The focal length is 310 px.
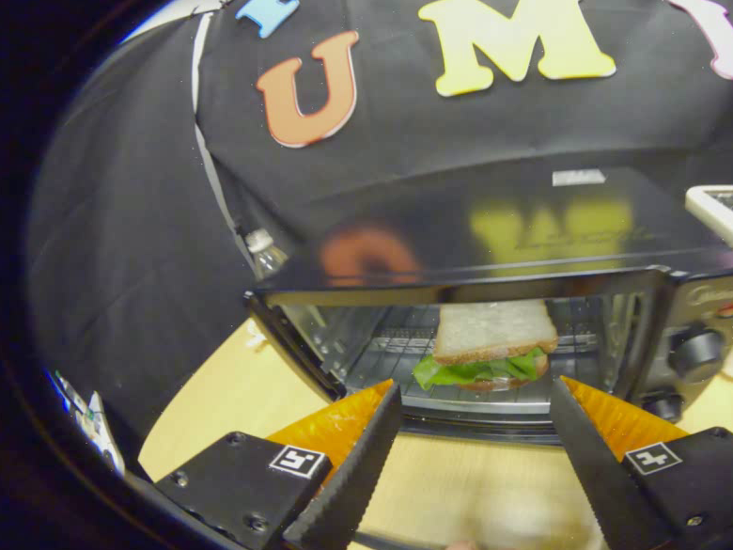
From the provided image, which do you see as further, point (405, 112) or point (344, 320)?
point (405, 112)

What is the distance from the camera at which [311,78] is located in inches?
22.49

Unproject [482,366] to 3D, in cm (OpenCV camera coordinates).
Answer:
(10.2, 9.7, 25.2)

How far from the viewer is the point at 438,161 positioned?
56.3 cm

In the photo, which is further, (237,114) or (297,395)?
(237,114)

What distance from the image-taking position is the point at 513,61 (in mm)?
379

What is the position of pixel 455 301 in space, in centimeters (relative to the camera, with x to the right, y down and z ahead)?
(4.4, 1.5, 14.6)

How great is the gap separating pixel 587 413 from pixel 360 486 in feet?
0.303

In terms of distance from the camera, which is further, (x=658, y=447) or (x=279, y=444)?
(x=279, y=444)

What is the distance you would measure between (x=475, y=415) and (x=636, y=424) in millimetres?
174

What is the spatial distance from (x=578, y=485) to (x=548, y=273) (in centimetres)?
20.9

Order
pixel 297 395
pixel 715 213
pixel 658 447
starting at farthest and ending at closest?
pixel 297 395
pixel 715 213
pixel 658 447

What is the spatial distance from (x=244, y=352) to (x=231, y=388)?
10.9 centimetres

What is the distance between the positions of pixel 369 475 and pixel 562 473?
193 mm

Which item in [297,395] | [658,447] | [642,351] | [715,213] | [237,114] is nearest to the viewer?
[658,447]

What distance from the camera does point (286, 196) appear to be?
78.9cm

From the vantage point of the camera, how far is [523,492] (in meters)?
0.159

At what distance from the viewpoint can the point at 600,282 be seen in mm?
103

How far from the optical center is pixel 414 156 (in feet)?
1.903

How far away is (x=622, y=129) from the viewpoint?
33.4 centimetres

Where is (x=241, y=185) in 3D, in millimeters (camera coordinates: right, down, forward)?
(-406, -292, 838)

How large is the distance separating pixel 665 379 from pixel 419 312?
0.989ft

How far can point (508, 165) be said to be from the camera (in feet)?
1.619
